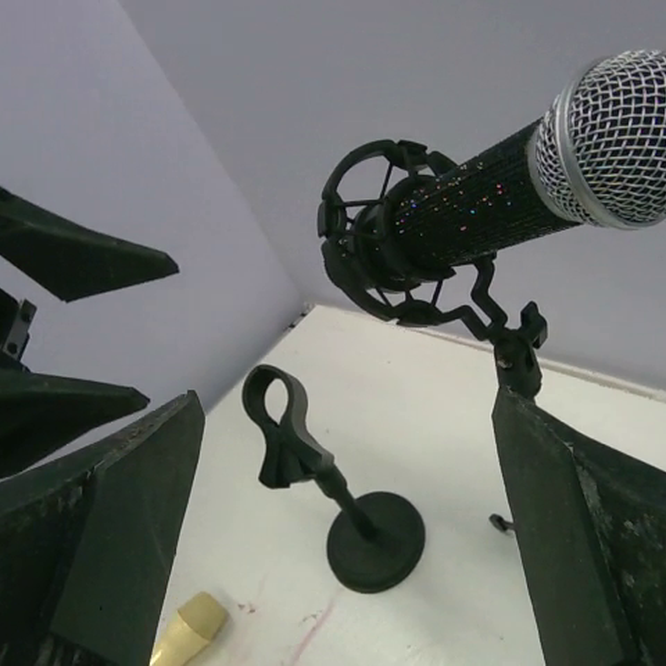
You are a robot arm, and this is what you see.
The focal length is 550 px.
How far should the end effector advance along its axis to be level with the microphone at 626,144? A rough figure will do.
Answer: about 5cm
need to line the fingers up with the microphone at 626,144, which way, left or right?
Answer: right
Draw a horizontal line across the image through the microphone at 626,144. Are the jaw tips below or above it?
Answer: below
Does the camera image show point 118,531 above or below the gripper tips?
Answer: below
